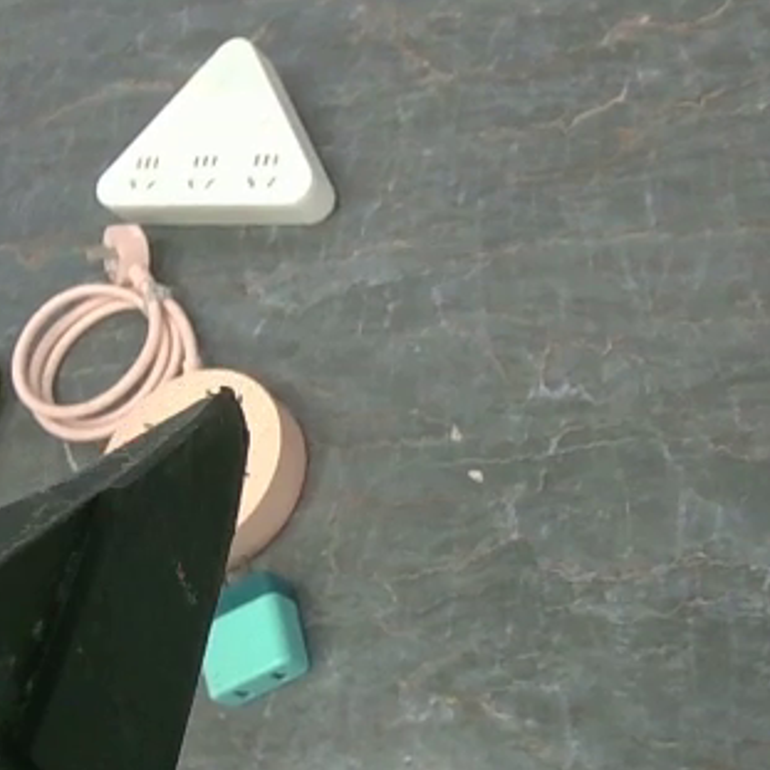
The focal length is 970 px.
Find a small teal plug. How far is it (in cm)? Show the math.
Position in the image: (256, 654)
Endpoints: (236, 580), (262, 693)
Apparent size = sqrt((262 - 236)^2 + (693 - 580)^2) = 116 px
Actual size ≈ 5.0 cm
Depth = focal length * actual size / apparent size = 970 * 5.0 / 116 = 41.8 cm
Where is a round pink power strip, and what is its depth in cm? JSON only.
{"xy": [273, 476], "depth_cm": 45.9}
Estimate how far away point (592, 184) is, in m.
0.54
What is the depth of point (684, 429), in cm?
45.2
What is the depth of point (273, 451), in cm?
46.6
